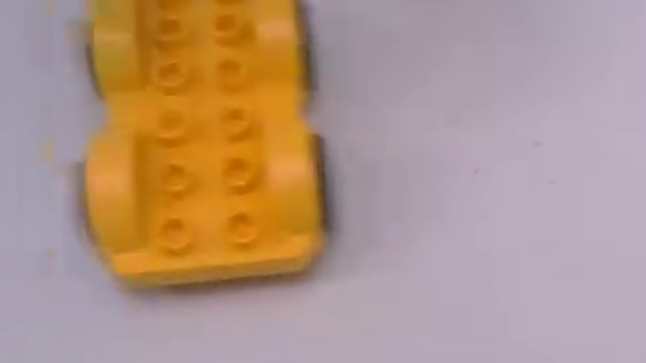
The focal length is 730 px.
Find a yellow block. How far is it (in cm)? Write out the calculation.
Location: (200, 166)
Opposite edges: (95, 135), (303, 119)
Span in the image = √((303 - 95)² + (135 - 119)²) = 209 px
Physical span ≈ 5.2 cm
Depth = focal length · physical span / span in the image = 730 · 5.2 / 209 = 18.2 cm
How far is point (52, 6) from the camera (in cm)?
23.2
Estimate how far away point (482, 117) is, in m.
0.229
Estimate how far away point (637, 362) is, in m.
0.199
